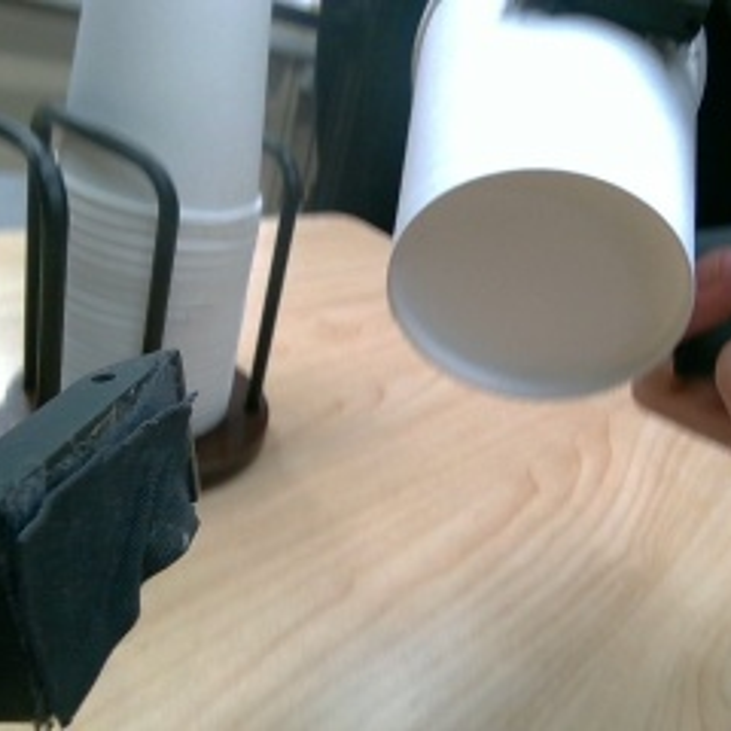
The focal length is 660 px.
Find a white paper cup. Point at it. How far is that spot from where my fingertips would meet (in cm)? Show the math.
Where the fingertips would meet: pixel (504, 403), depth ≈ 11.2 cm
White paper cup: pixel (540, 290), depth ≈ 11.8 cm
Ahead = object depth − fingertip depth = 11.8 − 11.2 = 0.6 cm
Right of the fingertips ≈ 0.7 cm
Down from the fingertips ≈ -2.0 cm
Total distance = √(ahead² + right² + down²) = √(0.6² + 0.7² + (-2.0)²) = 2.2 cm
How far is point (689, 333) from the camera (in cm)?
16.4
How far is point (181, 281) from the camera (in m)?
0.236
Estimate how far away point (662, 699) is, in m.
0.245
